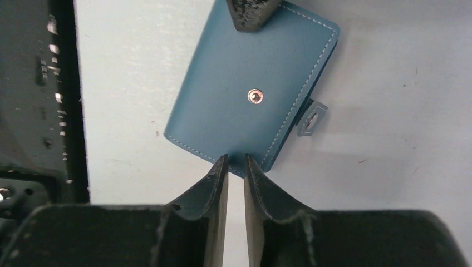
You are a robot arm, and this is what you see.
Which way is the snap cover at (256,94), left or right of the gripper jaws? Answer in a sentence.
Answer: Relative to my fingers, the snap cover at (256,94) is on my right.
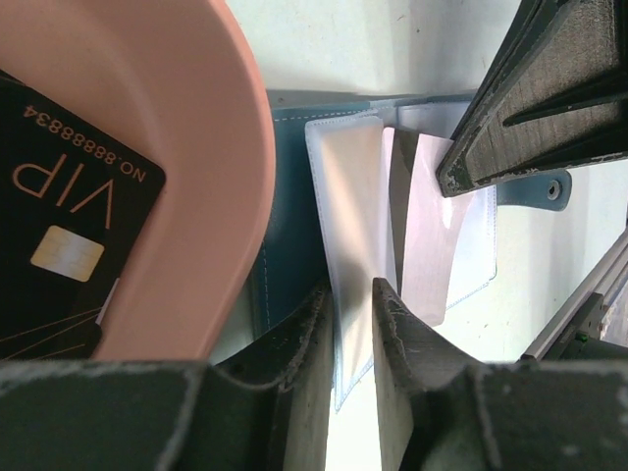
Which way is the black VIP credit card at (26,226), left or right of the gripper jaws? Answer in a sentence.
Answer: Relative to my fingers, the black VIP credit card at (26,226) is on my left.
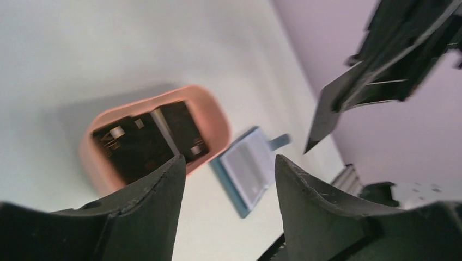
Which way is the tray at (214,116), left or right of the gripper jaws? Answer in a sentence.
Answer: Relative to my fingers, the tray is on my left.
